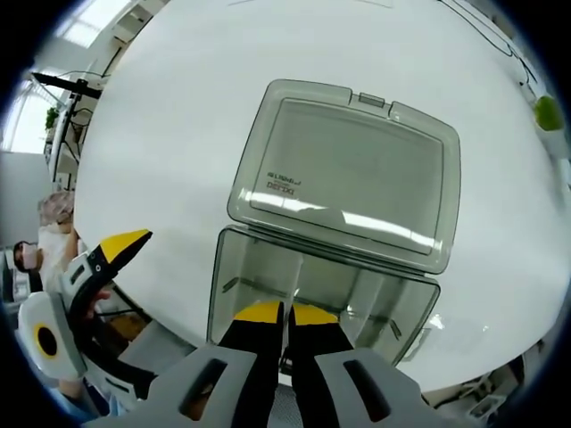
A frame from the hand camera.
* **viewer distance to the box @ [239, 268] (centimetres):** 16.6
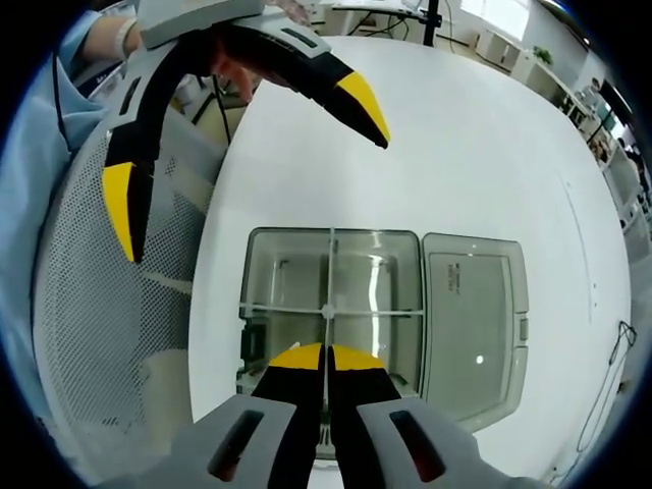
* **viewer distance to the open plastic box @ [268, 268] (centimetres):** 17.9
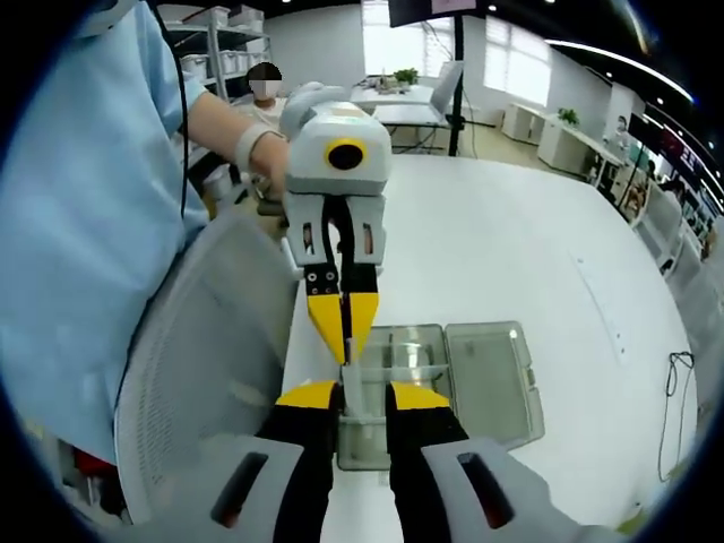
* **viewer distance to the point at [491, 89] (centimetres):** 295.7
